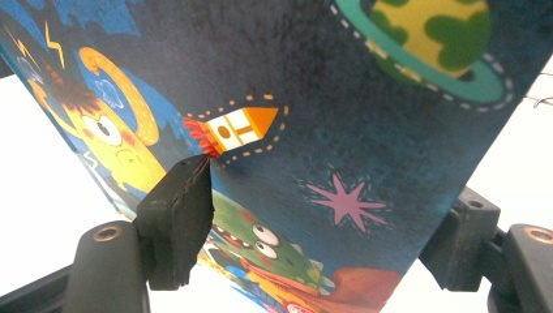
(1) From the camera's point of view, which is nearer: pixel <252, 39> or pixel <55, 161>?
Options: pixel <55, 161> | pixel <252, 39>
Solution: pixel <252, 39>
(2) From this vantage point, how far off is pixel <294, 184>?
Options: 5.8 cm | 3.4 cm | 17.0 cm | 9.9 cm
Solution: 9.9 cm
(3) What distance separates pixel <277, 171> from the camera?
Options: 72.7 cm | 37.5 cm | 19.4 cm | 10.0 cm
Solution: 10.0 cm
(4) Could you estimate how far pixel <183, 249> is from the camera?
Options: 2.6 cm | 7.3 cm | 12.3 cm | 4.3 cm
Solution: 7.3 cm
(5) Say the depth of pixel <24, 172>.
Options: 9.0 cm | 13.5 cm | 20.2 cm | 30.2 cm
Solution: 30.2 cm
